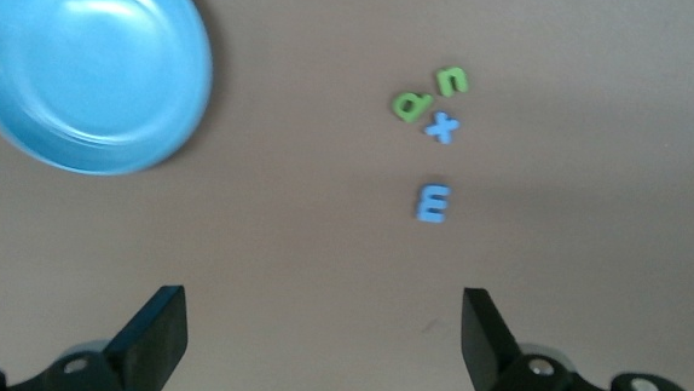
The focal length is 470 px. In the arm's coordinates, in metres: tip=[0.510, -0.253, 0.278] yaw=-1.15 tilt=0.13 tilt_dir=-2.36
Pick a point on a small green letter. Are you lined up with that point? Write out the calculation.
Small green letter: pixel (410, 104)
Going straight down, the gripper lands at: (328, 142)
Gap right in the picture ~ 0.076 m
Gap up in the picture ~ 0.034 m
Picture right, in the arm's axes = (cos(yaw), sin(yaw)) = (cos(-1.15), sin(-1.15)) = (0.408, -0.913)
Picture up, in the arm's axes = (-sin(yaw), cos(yaw)) = (0.913, 0.408)
Move = gap right * picture right + gap up * picture up = 0.076 * (0.408, -0.913) + 0.034 * (0.913, 0.408) = (0.062, -0.056) m
New position = tip + move = (0.510, -0.253) + (0.062, -0.056) = (0.572, -0.309) m
Length of the move = sqrt(0.062**2 + (-0.056)**2) = 0.084 m
Lined up (within 0.02 m)? 0.084 >= 0.02, so no
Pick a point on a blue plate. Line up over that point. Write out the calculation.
Blue plate: pixel (87, 64)
Going straight down, the gripper lands at: (328, 142)
Gap right in the picture ~ -0.207 m
Gap up in the picture ~ 0.077 m
Picture right, in the arm's axes = (cos(yaw), sin(yaw)) = (cos(-1.15), sin(-1.15)) = (0.408, -0.913)
Picture up, in the arm's axes = (-sin(yaw), cos(yaw)) = (0.913, 0.408)
Move = gap right * picture right + gap up * picture up = -0.207 * (0.408, -0.913) + 0.077 * (0.913, 0.408) = (-0.014, 0.220) m
New position = tip + move = (0.510, -0.253) + (-0.014, 0.220) = (0.496, -0.033) m
Length of the move = sqrt((-0.014)**2 + 0.220**2) = 0.220 m
Lined up before the move (within 0.02 m)? 0.220 >= 0.02, so no
